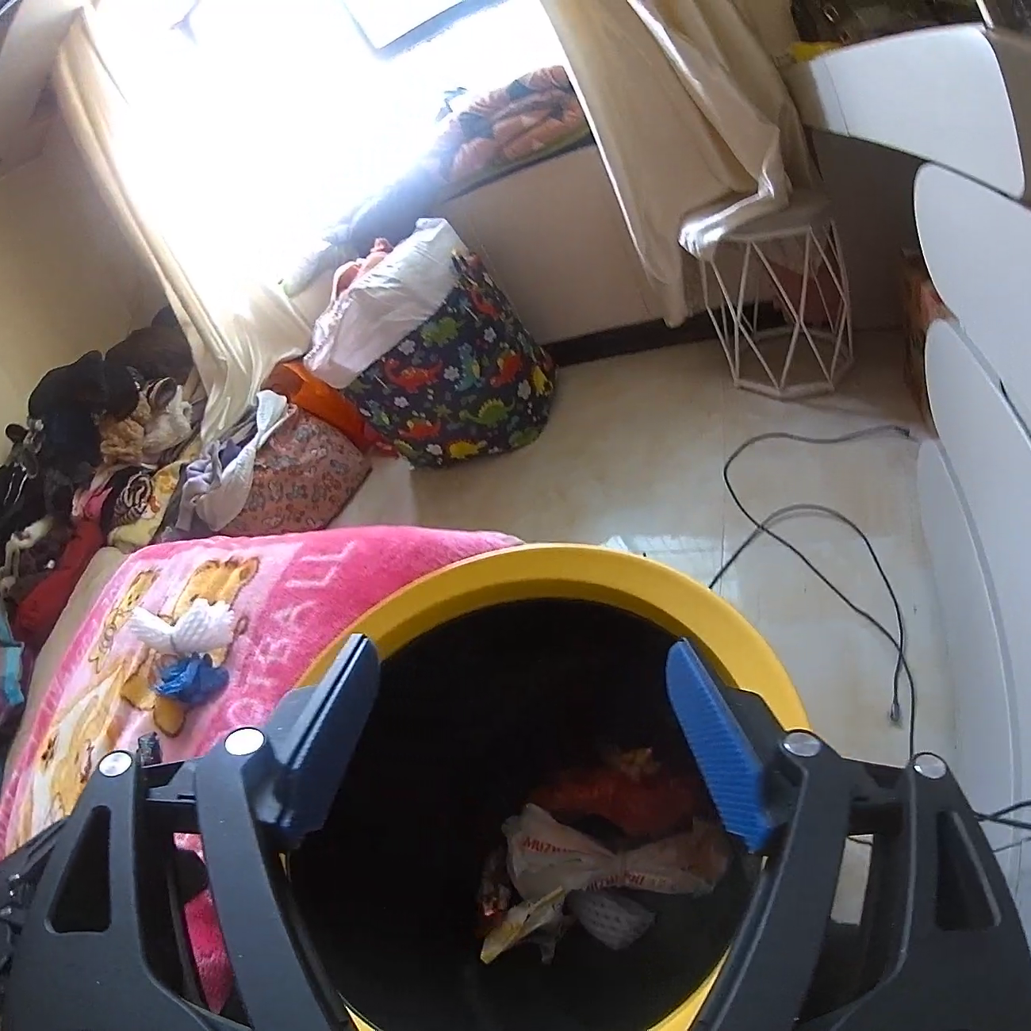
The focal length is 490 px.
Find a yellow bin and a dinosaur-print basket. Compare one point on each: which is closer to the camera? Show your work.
Yellow bin: pixel (519, 660), depth ≈ 27.5 cm
Dinosaur-print basket: pixel (462, 388), depth ≈ 115.8 cm
Comparison: 27.5 < 115.8
Answer: yellow bin
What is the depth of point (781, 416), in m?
0.959
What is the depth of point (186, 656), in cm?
36.2
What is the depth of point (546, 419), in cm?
134.7
